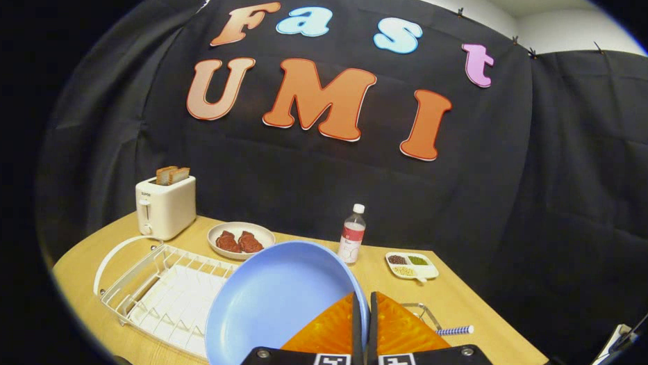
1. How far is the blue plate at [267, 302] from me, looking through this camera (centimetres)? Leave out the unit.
20.6
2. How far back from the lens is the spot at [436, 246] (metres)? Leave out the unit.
0.787
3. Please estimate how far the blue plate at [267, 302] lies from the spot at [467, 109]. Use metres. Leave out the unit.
0.929
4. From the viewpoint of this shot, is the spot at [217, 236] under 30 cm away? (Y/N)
N
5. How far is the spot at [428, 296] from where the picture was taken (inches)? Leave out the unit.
17.5
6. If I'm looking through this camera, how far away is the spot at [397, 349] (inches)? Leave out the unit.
2.6
